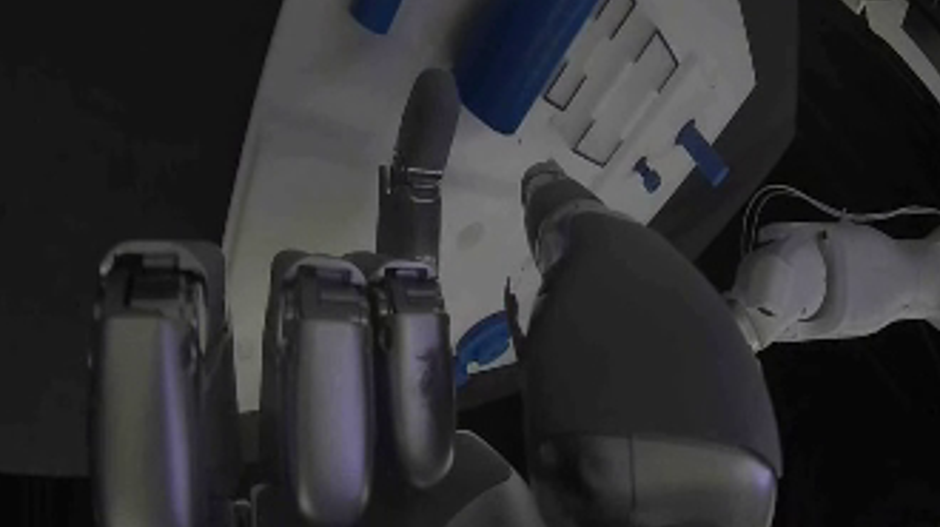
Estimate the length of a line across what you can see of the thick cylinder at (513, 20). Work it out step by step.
True size ≈ 3.3 cm
Opposite edges: (481, 1), (566, 53)
Size in pixels = √((566 − 481)² + (53 − 1)²) = 100 px
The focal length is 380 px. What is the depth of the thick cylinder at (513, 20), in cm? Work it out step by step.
Depth = focal length × true size ÷ size in pixels = 380 × 3.3 ÷ 100 = 12.5 cm
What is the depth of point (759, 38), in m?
0.25
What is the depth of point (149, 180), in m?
0.12
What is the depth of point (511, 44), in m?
0.12
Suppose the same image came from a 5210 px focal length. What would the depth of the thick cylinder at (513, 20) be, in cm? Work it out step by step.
Depth = focal length × true size ÷ size in pixels = 5210 × 3.3 ÷ 100 = 171.9 cm
